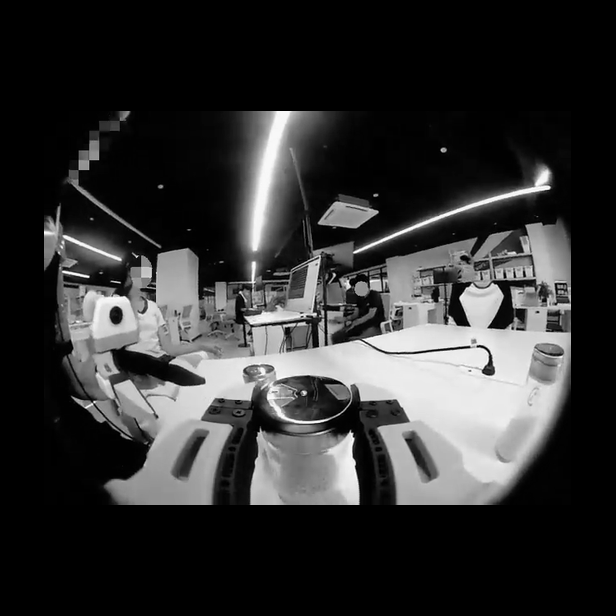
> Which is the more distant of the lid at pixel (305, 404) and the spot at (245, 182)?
The spot at (245, 182).
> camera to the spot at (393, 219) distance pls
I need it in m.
3.31 metres.
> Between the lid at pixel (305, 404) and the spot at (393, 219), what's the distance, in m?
4.37 metres.
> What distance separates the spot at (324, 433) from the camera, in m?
0.07 metres.
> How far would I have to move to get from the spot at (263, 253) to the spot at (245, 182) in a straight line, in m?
3.39 metres.
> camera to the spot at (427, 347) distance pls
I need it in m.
0.48 metres.
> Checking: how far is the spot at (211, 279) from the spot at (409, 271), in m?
6.62 metres.
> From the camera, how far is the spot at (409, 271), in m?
4.85 metres.
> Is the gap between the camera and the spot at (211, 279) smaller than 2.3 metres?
No.
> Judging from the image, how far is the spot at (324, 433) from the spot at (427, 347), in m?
0.60 metres.
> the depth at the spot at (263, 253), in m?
5.42 metres.
